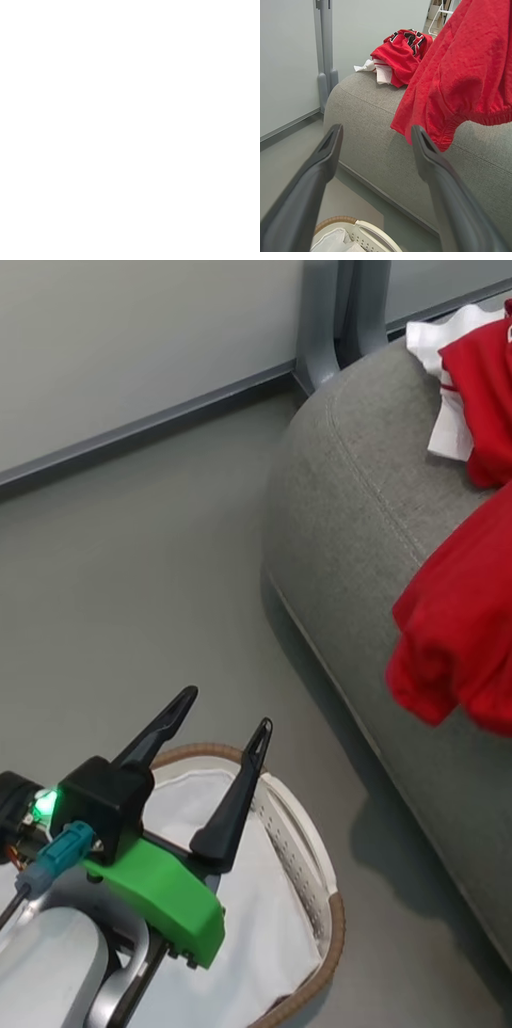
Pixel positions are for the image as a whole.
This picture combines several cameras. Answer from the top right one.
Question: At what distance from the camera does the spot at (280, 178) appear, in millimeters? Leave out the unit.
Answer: 541

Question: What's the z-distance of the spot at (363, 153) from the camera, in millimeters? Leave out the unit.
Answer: 415

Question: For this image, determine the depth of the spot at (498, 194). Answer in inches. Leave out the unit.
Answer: 11.8

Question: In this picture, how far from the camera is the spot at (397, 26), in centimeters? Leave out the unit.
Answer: 102.3

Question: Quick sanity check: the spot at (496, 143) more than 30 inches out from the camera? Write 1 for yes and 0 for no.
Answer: 0

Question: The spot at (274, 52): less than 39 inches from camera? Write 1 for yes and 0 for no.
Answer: 1

